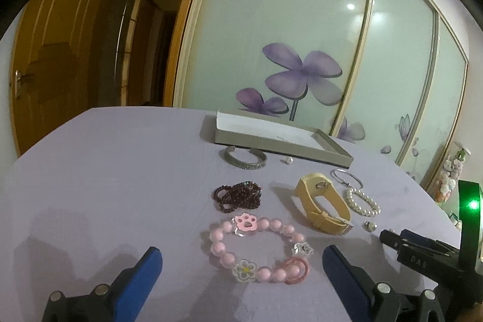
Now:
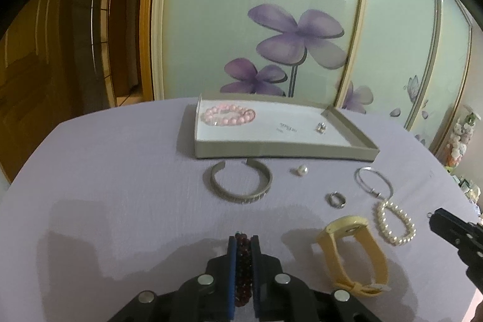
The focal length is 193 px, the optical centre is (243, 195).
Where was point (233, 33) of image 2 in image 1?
[248, 65]
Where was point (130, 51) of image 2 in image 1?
[148, 67]
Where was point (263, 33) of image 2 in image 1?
[273, 68]
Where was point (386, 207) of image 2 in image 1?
[355, 193]
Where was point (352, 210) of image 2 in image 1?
hidden
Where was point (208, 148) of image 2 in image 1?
[225, 135]
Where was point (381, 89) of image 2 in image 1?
[373, 126]
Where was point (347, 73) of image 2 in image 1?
[342, 110]
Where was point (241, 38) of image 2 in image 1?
[253, 70]
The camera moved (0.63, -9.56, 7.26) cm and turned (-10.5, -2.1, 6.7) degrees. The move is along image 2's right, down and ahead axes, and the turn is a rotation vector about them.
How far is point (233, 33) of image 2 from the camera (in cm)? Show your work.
In image 1: (248, 65)
Lens distortion: too large to triangulate
Depth ≈ 51.8 cm
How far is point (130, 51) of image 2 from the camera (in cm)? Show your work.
In image 1: (148, 67)
Lens distortion: too large to triangulate
Depth ≈ 213.4 cm
